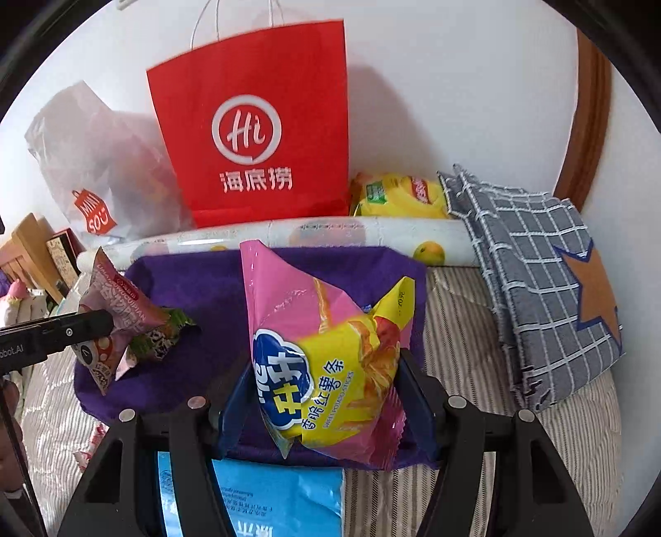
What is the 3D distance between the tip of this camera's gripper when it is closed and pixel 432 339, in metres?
0.15

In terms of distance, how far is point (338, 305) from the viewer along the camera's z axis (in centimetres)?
9.6

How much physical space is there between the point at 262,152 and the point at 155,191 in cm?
18.5

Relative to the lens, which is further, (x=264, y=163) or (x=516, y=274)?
(x=264, y=163)

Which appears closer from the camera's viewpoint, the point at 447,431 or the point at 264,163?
the point at 447,431

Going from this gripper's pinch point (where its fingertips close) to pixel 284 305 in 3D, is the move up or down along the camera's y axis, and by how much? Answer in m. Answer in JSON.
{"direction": "up", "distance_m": 0.030}

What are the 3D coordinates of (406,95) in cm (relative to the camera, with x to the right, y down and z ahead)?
(12.0, -28.5, 28.4)

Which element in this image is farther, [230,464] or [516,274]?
[516,274]

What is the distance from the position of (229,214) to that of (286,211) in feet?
0.28

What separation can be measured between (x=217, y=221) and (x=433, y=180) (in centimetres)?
34.8

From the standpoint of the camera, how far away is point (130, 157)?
24.6 centimetres

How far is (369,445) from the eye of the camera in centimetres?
9.5

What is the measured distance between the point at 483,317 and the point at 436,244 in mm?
101

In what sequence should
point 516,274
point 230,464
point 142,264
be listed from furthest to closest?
point 142,264 > point 516,274 > point 230,464

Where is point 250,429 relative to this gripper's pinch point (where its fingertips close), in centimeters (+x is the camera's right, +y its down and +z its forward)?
(-6.3, 7.9, 5.0)

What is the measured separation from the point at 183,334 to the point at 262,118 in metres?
0.25

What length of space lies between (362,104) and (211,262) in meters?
0.31

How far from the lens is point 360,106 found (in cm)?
30.7

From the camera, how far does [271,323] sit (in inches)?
3.39

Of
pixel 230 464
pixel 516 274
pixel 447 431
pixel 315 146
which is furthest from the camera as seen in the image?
pixel 315 146

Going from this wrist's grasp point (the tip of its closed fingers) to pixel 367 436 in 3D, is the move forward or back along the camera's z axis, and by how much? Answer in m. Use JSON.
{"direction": "back", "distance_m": 0.040}

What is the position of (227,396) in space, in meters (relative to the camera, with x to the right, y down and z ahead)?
(-0.034, 0.038, 0.079)

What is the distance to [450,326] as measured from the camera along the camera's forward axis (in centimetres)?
24.3

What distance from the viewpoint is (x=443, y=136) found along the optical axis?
325mm

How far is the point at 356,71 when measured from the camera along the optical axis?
26.4cm

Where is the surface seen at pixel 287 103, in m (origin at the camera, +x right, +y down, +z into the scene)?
(-0.038, -0.186, 0.207)

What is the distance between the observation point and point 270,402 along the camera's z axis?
0.08 metres
